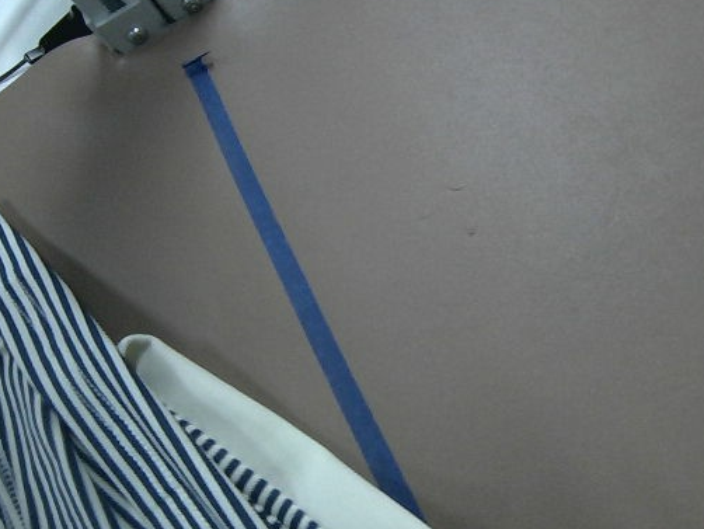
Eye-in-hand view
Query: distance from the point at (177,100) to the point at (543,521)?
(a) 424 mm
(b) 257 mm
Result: b
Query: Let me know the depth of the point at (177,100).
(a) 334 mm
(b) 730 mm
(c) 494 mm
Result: a
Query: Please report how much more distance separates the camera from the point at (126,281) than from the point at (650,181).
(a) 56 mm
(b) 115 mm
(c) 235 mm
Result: a
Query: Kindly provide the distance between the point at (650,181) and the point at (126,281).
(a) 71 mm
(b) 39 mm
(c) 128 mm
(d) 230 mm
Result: d
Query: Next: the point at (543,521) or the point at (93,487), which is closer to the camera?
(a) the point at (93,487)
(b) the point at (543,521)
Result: b
